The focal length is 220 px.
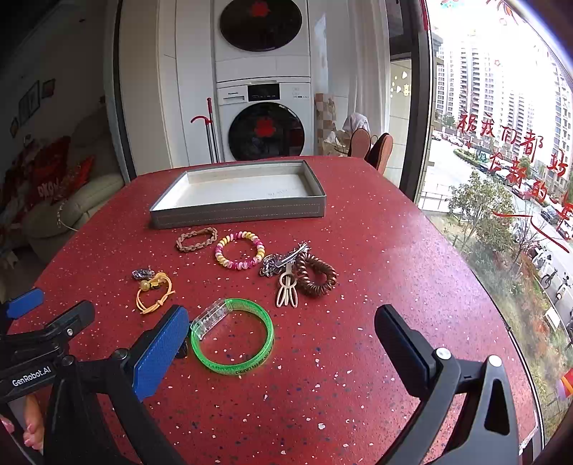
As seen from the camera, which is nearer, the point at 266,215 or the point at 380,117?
the point at 266,215

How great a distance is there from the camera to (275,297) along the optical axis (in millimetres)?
222

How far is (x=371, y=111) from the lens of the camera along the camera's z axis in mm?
1031

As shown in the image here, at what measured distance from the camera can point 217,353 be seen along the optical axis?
0.171 metres

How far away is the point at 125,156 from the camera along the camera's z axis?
100.2cm

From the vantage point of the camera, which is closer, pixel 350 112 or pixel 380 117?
pixel 380 117

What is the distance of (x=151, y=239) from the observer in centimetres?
31.5

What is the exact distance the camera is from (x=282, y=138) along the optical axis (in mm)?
1301

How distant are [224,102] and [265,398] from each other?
144.4 centimetres

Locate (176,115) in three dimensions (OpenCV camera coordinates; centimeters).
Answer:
(-65.6, -80.4, 109.8)

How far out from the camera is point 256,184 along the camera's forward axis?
458 millimetres

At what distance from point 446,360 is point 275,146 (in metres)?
1.444

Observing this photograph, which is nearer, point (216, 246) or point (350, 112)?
point (216, 246)

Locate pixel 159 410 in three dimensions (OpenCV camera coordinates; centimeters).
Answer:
(-9.9, 13.7, 12.0)

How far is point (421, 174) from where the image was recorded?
991 millimetres

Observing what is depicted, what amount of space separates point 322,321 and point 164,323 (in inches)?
5.81

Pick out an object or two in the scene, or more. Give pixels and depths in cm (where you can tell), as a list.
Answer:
- brown coiled hair tie [315,274]
- shallow grey rectangular tray [236,215]: 33.1 cm
- small silver charm [142,274]: 24.4 cm
- silver metal hairpin [283,259]: 25.2 cm
- braided tan bracelet [196,239]
- cream clip [287,290]: 22.5 cm

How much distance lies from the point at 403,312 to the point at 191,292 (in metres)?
0.229
